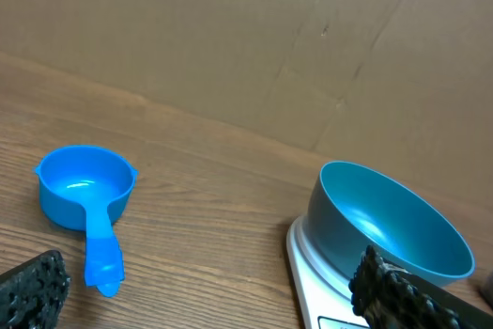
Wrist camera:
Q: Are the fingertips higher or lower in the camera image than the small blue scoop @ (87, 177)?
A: lower
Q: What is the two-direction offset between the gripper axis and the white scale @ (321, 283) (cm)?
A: 10.8 cm to the right, 17.9 cm down
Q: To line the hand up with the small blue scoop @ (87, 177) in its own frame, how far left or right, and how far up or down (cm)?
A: 13.9 cm to the left, 8.9 cm down
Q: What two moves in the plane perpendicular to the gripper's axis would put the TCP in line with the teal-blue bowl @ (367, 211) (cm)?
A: 20.0 cm to the right, 16.6 cm down
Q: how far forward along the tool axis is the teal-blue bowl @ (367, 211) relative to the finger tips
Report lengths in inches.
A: 10.3 in
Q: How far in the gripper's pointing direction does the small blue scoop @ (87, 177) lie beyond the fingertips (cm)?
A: 21.7 cm
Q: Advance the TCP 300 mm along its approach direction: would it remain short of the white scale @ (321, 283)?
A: no
